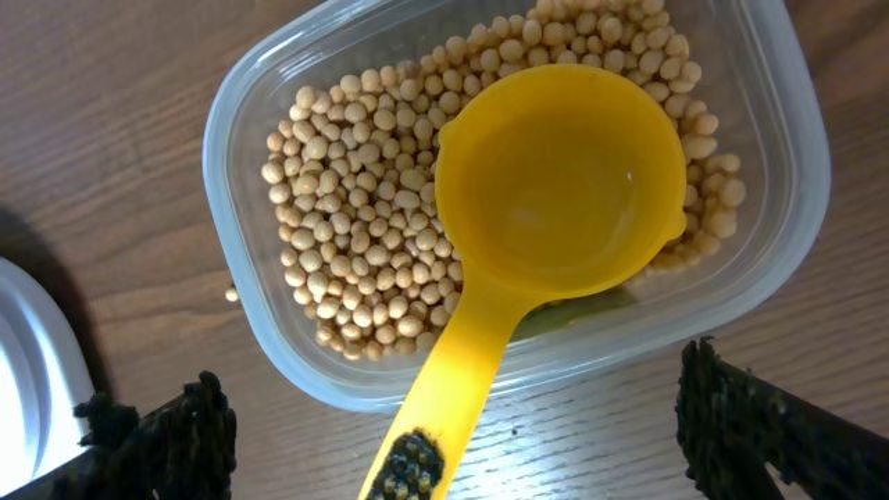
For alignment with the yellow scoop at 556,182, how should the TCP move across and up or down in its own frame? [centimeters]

3.4 cm to the right; 3.3 cm up

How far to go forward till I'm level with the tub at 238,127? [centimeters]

About 6.9 cm

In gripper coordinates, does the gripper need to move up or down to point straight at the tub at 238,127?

Up

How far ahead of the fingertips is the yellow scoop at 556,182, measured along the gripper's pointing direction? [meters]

About 0.058 m

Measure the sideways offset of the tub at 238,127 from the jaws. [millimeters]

63 mm to the left

